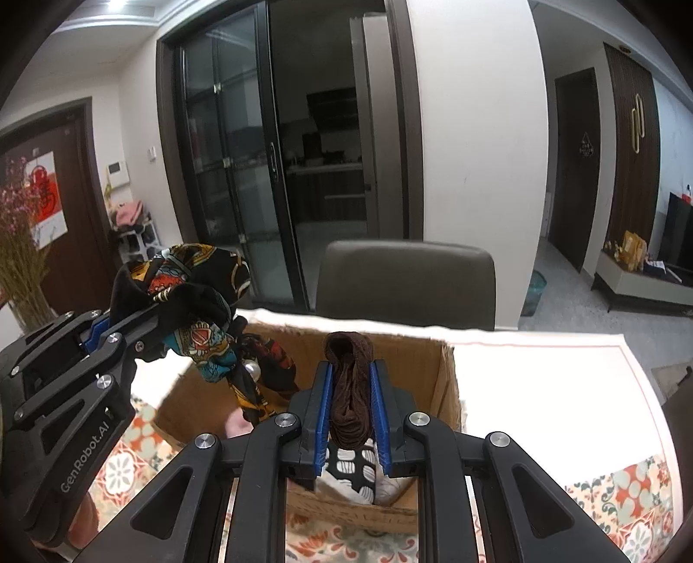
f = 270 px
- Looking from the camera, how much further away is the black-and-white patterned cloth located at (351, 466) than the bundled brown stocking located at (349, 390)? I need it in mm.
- 97 mm
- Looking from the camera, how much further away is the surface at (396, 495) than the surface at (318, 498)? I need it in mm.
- 87 mm
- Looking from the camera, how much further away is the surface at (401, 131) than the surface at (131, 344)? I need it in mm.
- 938 mm
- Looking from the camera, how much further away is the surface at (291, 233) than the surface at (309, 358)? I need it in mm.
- 1202 mm
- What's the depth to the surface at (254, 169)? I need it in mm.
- 1312 mm
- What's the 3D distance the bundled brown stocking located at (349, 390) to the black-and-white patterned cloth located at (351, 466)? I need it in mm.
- 148 mm
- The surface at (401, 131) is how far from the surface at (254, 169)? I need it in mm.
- 825 mm
